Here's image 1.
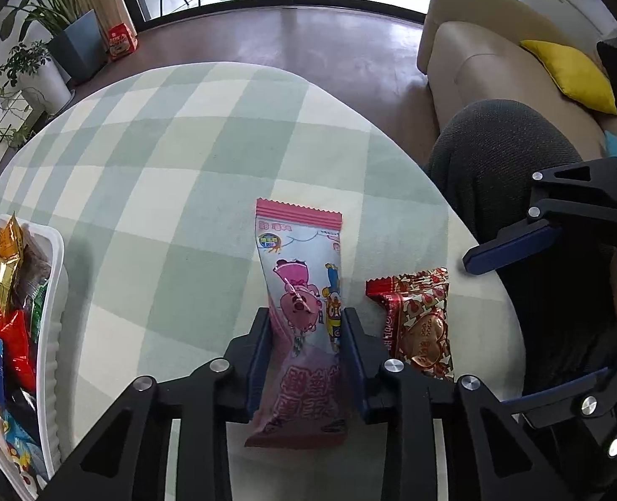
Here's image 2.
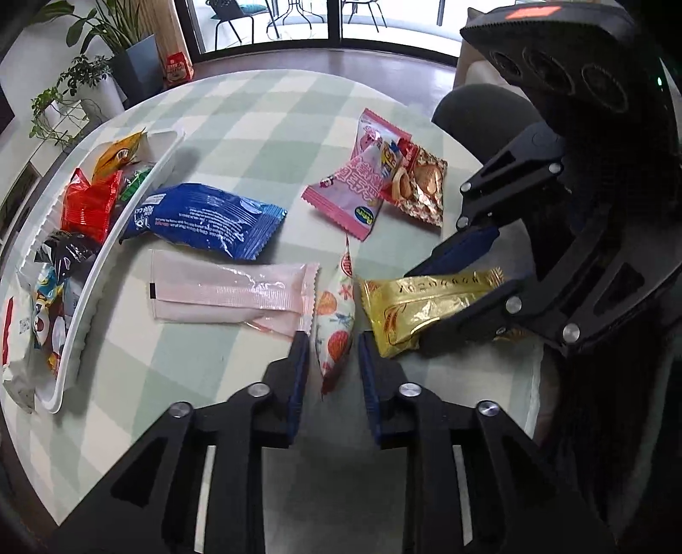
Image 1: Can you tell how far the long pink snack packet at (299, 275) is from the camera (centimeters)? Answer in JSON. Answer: {"result_cm": 10.7}
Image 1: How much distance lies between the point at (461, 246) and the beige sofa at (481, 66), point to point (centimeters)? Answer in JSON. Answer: {"result_cm": 75.4}
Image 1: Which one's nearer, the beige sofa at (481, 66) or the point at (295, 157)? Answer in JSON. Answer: {"result": "point at (295, 157)"}
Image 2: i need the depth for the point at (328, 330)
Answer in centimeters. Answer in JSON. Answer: {"result_cm": 13.2}
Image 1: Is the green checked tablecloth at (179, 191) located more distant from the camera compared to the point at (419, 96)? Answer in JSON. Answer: {"result": false}
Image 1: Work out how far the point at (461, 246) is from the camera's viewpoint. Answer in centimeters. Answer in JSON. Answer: {"result_cm": 14.8}
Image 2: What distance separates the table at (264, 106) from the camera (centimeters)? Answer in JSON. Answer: {"result_cm": 29.4}
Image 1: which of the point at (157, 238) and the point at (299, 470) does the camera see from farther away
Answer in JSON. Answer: {"result": "point at (157, 238)"}
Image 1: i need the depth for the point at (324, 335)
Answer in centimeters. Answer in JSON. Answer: {"result_cm": 10.0}
